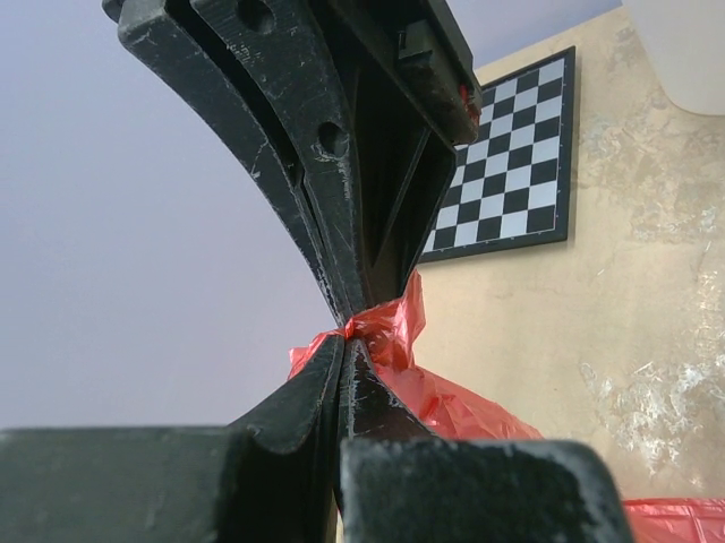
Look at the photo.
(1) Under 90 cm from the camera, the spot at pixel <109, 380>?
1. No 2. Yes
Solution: 2
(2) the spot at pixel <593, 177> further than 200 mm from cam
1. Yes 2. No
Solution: 1
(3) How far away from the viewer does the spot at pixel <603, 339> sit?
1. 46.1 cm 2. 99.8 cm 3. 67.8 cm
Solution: 1
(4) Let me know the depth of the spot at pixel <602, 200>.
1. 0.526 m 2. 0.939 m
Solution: 1
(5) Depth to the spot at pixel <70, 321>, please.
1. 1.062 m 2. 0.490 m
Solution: 2
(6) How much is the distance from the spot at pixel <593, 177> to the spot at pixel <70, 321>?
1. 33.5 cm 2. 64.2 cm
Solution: 2
